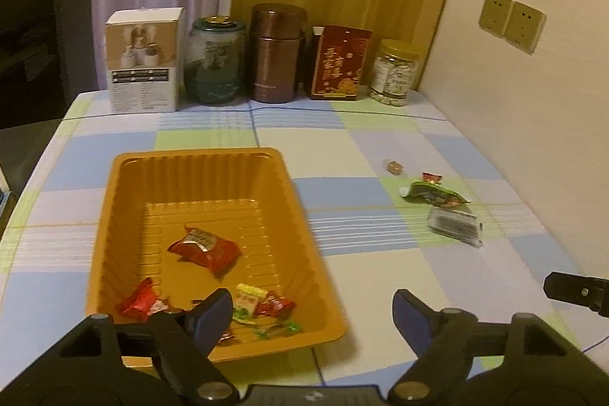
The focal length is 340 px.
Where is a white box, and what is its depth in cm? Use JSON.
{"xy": [143, 41], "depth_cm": 46.5}
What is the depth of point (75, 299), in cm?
28.4
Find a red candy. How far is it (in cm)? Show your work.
Pixel: (201, 247)
Edge pixels: (197, 264), (213, 234)
Size in pixels = √((213 − 197)² + (264 − 234)²) = 34 px
Actual size ≈ 3.6 cm
Distance = focal length × actual size ÷ size in pixels = 340 × 3.6 ÷ 34 = 36.0 cm
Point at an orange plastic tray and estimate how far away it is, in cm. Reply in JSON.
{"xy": [238, 195], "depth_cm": 44.0}
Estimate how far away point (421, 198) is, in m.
0.50
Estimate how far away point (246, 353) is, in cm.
23.0
